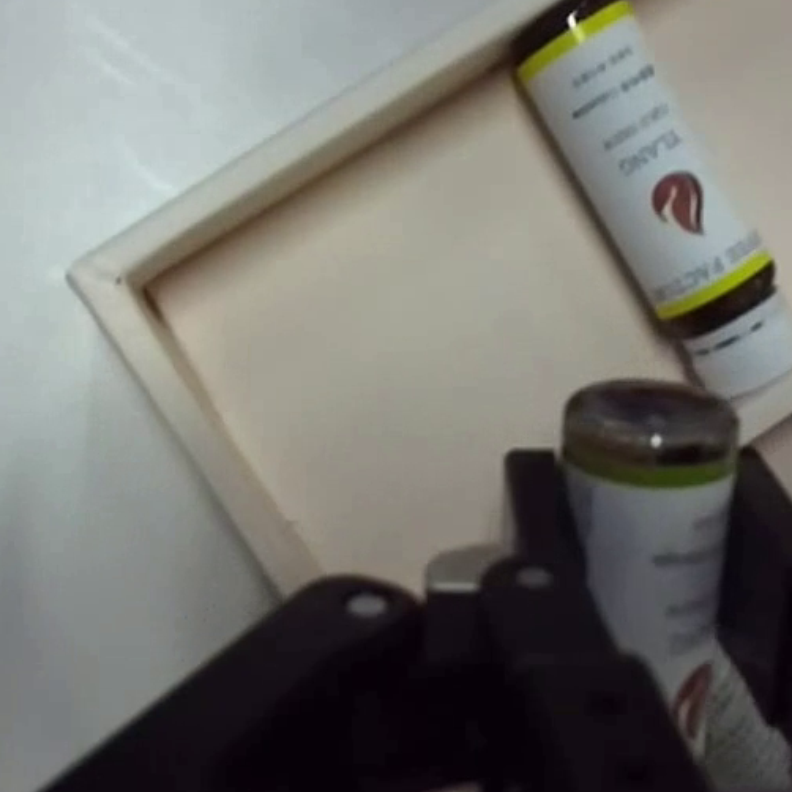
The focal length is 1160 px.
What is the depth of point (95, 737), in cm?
22.8
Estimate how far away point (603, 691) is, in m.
0.099
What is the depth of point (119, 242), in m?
0.202
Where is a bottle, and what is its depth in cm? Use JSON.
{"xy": [690, 246], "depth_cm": 21.6}
